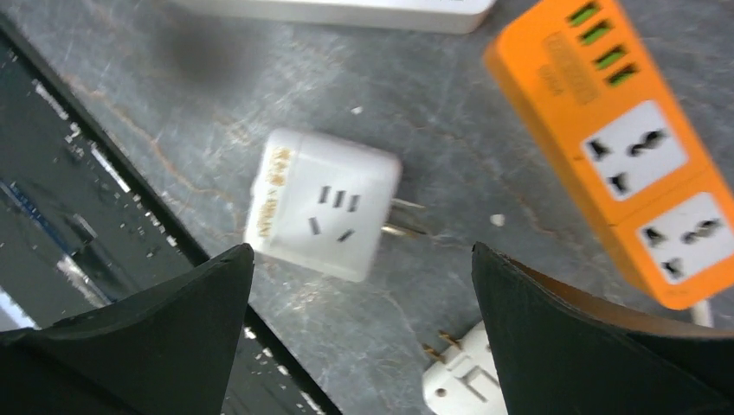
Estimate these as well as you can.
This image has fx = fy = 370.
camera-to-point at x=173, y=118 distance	8.4 in.
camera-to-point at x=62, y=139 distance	8.6 in.
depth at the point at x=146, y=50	8.1 in.
